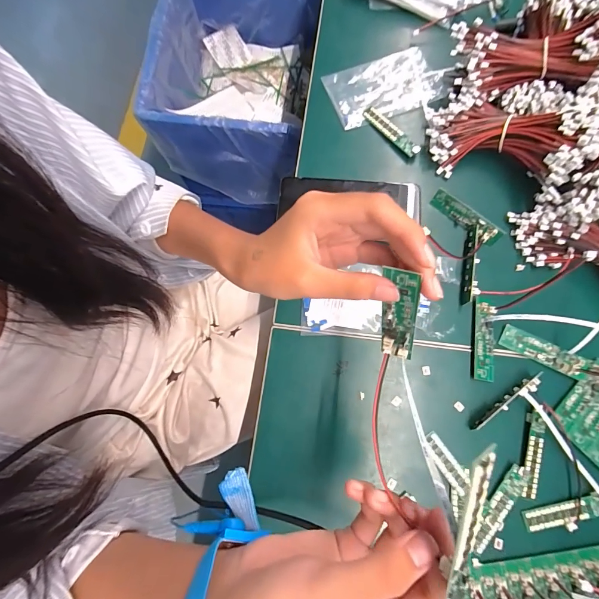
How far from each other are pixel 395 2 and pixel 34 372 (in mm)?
553

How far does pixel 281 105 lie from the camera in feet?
2.448

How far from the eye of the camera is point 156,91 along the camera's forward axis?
0.611m

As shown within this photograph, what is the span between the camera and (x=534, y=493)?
0.953 ft

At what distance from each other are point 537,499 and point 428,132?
1.262 feet

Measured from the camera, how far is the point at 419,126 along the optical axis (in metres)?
0.384

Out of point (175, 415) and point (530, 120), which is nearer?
point (530, 120)

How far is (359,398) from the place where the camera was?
32.2 cm

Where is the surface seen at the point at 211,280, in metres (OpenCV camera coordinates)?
(-0.126, -0.029, 0.500)

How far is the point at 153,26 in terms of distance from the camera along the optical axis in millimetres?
607

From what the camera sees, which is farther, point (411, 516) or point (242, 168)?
point (242, 168)

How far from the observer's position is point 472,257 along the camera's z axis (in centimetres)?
32.7

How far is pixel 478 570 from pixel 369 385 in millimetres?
178

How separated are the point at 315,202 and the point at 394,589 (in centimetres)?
19.2

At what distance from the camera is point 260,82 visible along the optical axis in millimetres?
767

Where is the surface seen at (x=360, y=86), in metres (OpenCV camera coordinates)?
(0.075, -0.259, 0.395)

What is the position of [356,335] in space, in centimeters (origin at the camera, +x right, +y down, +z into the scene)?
(6.0, 3.7, 33.7)

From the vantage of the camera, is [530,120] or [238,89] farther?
[238,89]

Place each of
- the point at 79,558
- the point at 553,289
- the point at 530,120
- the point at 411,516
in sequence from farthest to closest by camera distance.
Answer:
the point at 553,289
the point at 530,120
the point at 79,558
the point at 411,516

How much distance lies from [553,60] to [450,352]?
1.049 feet

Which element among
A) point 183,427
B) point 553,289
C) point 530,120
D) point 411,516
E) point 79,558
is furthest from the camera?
point 183,427

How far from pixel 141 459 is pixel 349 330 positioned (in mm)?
311

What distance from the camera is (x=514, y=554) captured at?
28.3 cm
